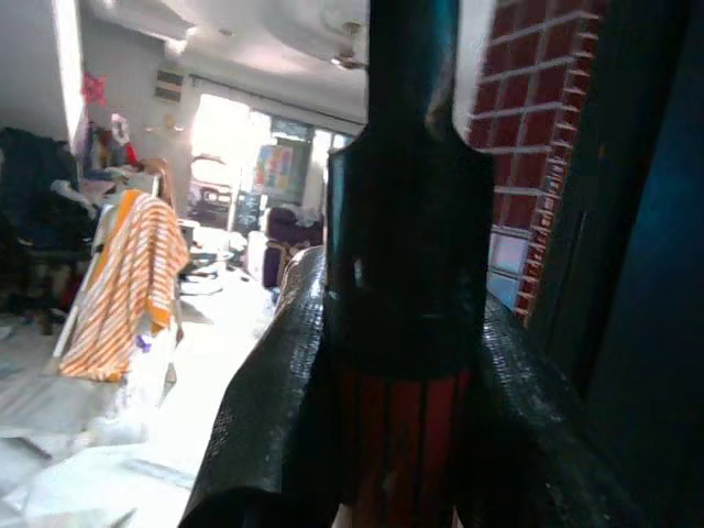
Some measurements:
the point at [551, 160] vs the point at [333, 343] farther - the point at [551, 160]
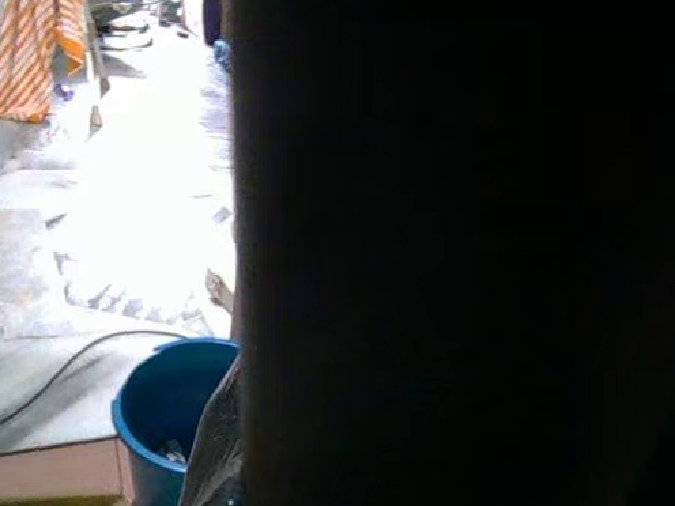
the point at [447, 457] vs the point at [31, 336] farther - the point at [31, 336]
